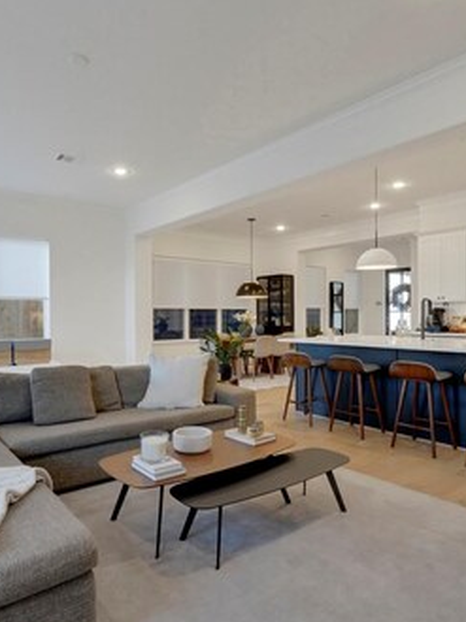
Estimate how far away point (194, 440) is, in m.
2.63
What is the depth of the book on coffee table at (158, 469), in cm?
231.2
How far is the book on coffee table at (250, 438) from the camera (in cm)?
282.5
